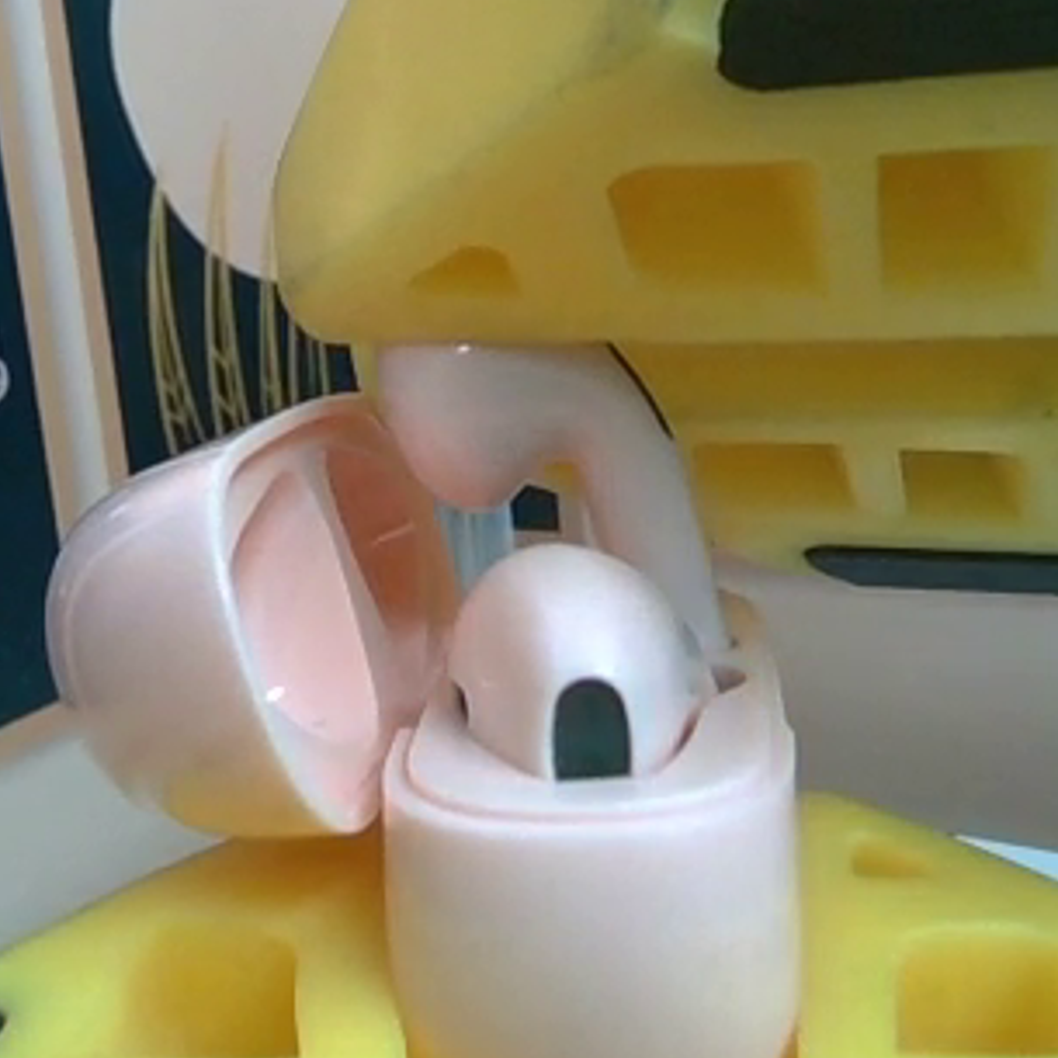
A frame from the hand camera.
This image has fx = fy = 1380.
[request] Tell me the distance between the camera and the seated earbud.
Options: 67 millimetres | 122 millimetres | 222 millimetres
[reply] 67 millimetres
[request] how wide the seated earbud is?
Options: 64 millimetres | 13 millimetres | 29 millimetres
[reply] 13 millimetres
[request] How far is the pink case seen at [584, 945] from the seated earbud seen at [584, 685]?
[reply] 12 millimetres
